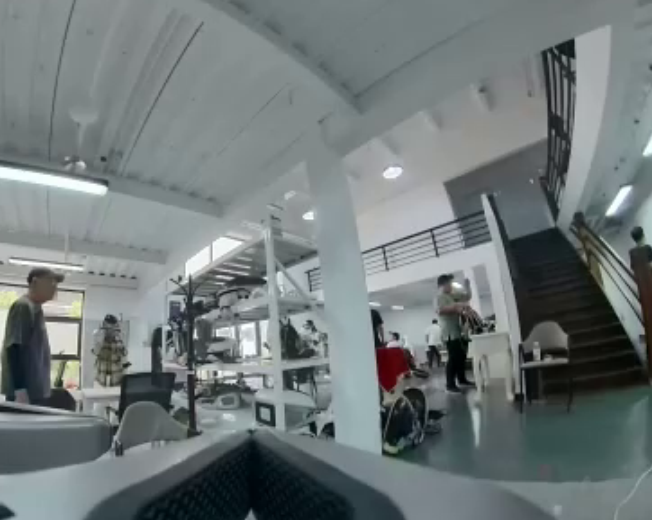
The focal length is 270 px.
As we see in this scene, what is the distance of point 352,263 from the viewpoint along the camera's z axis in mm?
1799

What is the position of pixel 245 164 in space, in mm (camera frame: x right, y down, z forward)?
(-685, -870, 2319)

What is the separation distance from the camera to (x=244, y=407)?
5.981ft

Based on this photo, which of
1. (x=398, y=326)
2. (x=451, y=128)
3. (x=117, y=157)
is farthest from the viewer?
(x=398, y=326)

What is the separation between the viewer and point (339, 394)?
61.23 inches

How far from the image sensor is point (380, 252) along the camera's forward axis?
23.492 feet

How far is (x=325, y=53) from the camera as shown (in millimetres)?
1479

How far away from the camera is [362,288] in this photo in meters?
1.803

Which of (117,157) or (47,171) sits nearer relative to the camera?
(47,171)

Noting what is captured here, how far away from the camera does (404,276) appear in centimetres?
665.1

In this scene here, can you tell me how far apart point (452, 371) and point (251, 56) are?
3.791 m

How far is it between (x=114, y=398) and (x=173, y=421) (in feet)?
2.789

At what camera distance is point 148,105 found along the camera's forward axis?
4.812 ft

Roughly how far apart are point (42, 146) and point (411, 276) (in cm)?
678.2

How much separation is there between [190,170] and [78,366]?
14.320 feet

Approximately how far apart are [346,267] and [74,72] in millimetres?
2097

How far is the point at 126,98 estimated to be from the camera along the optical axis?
1350 millimetres

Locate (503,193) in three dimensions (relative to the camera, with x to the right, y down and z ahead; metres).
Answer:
(3.867, -1.470, 5.694)

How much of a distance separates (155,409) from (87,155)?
2.075 meters

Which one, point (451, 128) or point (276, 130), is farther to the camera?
point (451, 128)

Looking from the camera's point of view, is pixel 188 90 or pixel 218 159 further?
pixel 218 159

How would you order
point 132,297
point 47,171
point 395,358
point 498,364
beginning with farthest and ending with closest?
point 132,297 > point 498,364 > point 395,358 > point 47,171

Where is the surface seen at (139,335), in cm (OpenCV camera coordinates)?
(-346.8, 140.0, 419.2)
